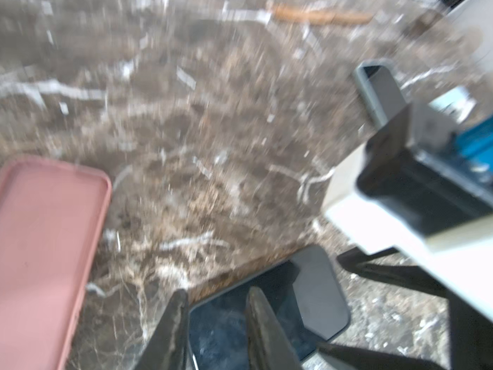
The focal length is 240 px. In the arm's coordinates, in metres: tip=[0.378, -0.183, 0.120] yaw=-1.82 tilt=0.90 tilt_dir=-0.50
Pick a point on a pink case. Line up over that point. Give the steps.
Pink case: at (11, 300)
Going straight down, the gripper lands at: (174, 291)
Gap right in the image ~ -0.108 m
Gap up in the image ~ -0.003 m
Image right, in the arm's axes = (cos(yaw), sin(yaw)) = (cos(-1.82), sin(-1.82)) = (-0.247, -0.969)
Image up, in the arm's axes = (-sin(yaw), cos(yaw)) = (0.969, -0.247)
Move = gap right * image right + gap up * image up = -0.108 * (-0.247, -0.969) + (-0.003) * (0.969, -0.247) = (0.024, 0.105) m
Target = tip + move = (0.378, -0.183) + (0.024, 0.105) = (0.402, -0.078) m
Distance to move = sqrt(0.024**2 + 0.105**2) = 0.108 m
Lined up before moving (within 0.02 m)? 0.108 >= 0.02, so no
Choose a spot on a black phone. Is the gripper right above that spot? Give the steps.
Black phone: at (300, 285)
Going straight down, the gripper lands at: (174, 291)
Gap right in the image ~ 0.117 m
Gap up in the image ~ 0.001 m
Image right, in the arm's axes = (cos(yaw), sin(yaw)) = (cos(-1.82), sin(-1.82)) = (-0.247, -0.969)
Image up, in the arm's axes = (-sin(yaw), cos(yaw)) = (0.969, -0.247)
Move = gap right * image right + gap up * image up = 0.117 * (-0.247, -0.969) + 0.001 * (0.969, -0.247) = (-0.028, -0.114) m
Target = tip + move = (0.378, -0.183) + (-0.028, -0.114) = (0.350, -0.297) m
Distance to move = sqrt((-0.028)**2 + (-0.114)**2) = 0.117 m
Lined up (within 0.02 m)? 0.117 >= 0.02, so no
